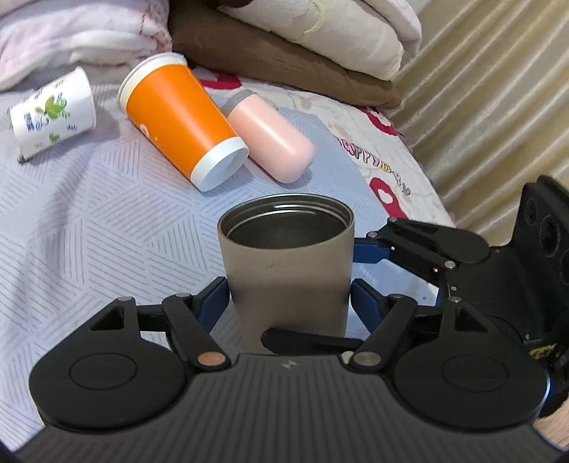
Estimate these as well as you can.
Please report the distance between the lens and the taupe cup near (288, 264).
roughly 0.109 meters
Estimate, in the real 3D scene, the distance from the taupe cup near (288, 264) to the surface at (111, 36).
roughly 0.298 meters
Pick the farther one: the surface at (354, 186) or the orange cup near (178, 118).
the surface at (354, 186)
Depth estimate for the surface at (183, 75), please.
roughly 0.212 meters
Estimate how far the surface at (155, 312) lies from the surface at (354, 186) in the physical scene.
roughly 0.350 meters
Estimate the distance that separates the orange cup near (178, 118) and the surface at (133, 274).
roughly 0.133 meters
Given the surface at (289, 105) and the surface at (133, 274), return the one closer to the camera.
the surface at (133, 274)
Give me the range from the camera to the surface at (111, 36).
roughly 0.186 meters
